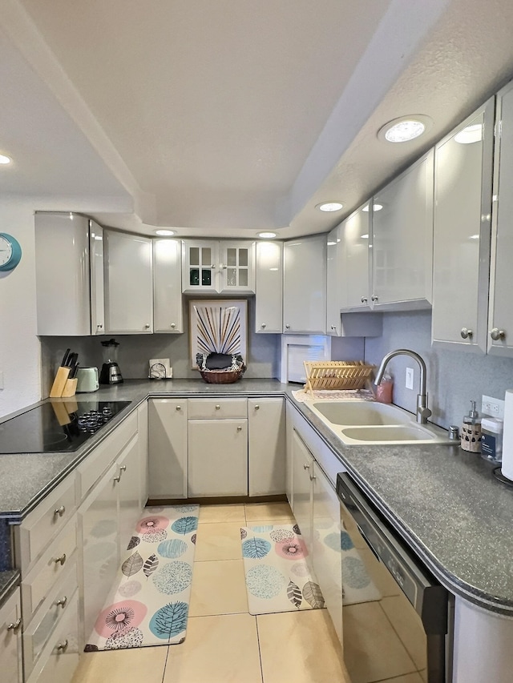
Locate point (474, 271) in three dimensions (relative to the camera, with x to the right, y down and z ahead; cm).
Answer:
(68, -22, 111)

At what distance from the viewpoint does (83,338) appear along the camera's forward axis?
2855mm

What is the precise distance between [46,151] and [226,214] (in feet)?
4.56

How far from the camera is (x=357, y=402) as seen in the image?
2229 millimetres

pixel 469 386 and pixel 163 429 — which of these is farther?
pixel 163 429

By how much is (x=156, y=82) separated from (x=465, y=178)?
121cm

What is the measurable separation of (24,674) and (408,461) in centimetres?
136

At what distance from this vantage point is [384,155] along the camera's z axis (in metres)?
1.50

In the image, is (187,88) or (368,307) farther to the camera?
(368,307)

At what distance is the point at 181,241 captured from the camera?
2939 mm

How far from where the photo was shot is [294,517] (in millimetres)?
2523

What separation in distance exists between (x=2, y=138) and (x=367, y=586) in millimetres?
2157

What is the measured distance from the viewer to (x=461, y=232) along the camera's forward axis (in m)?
1.17

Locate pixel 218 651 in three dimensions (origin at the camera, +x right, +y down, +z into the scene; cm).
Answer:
(-16, 134, 153)

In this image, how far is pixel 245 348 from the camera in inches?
129

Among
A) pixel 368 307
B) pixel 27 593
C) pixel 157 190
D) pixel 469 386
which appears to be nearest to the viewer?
pixel 27 593

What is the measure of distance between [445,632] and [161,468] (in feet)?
7.48

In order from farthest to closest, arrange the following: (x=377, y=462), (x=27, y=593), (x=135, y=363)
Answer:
(x=135, y=363) → (x=377, y=462) → (x=27, y=593)

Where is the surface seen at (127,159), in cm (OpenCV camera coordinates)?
(-75, -105, 205)

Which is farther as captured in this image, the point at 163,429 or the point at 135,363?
the point at 135,363

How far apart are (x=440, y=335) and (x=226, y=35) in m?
1.27

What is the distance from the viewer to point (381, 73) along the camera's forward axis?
1.14 meters

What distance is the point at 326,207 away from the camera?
2.18 m
